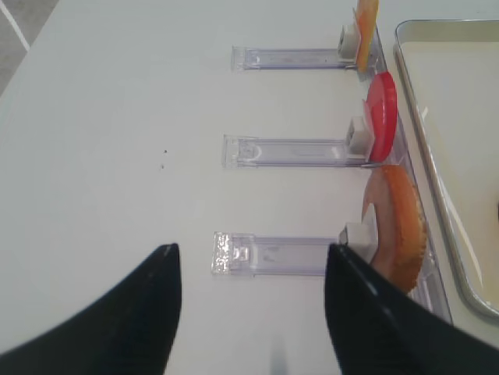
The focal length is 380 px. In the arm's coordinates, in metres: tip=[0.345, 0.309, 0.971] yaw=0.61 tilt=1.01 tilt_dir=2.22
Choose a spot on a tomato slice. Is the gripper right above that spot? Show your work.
Tomato slice: pixel (382, 117)
Going straight down, the gripper lands at: (269, 369)
Gap right in the picture ≈ 0.107 m
Gap up in the picture ≈ 0.185 m
Picture right, in the arm's axes = (cos(yaw), sin(yaw)) = (cos(0.61), sin(0.61)) = (0.820, 0.573)
Picture up, in the arm's axes = (-sin(yaw), cos(yaw)) = (-0.573, 0.820)
Move = gap right × picture right + gap up × picture up = 0.107 × (0.820, 0.573) + 0.185 × (-0.573, 0.820) = (-0.018, 0.213) m
Target = tip + move = (0.345, 0.309) + (-0.018, 0.213) = (0.327, 0.522) m
Length of the move = √((-0.018)² + 0.213²) = 0.214 m
Lined up (within 0.02 m)? 0.214 ≥ 0.02, so no
